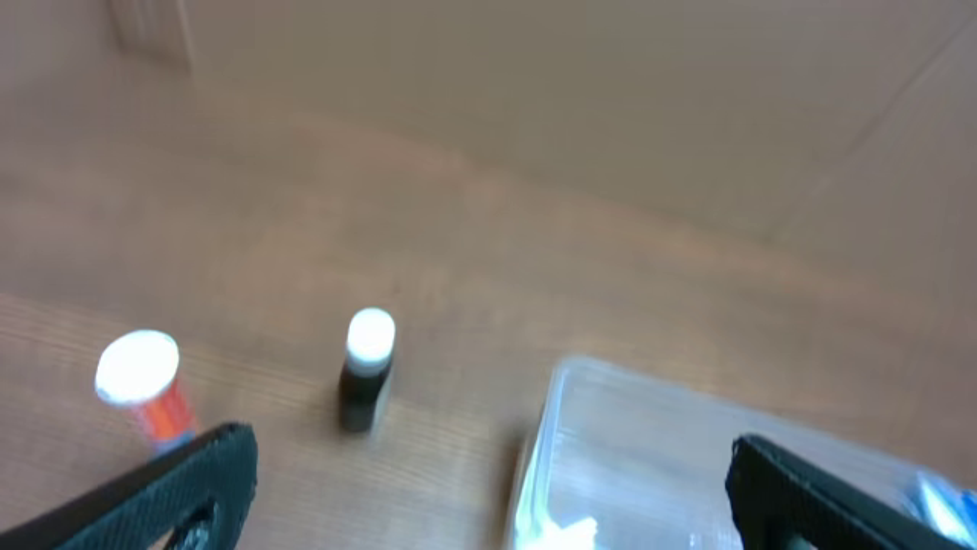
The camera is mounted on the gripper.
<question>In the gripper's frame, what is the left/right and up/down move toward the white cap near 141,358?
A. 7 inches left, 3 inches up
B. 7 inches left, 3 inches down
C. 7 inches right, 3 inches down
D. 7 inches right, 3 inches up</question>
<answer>B</answer>
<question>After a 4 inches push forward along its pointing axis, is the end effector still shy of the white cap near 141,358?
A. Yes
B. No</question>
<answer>A</answer>
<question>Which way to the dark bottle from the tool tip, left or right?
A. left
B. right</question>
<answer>A</answer>
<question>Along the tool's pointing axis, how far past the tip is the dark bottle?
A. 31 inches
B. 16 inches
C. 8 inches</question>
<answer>C</answer>
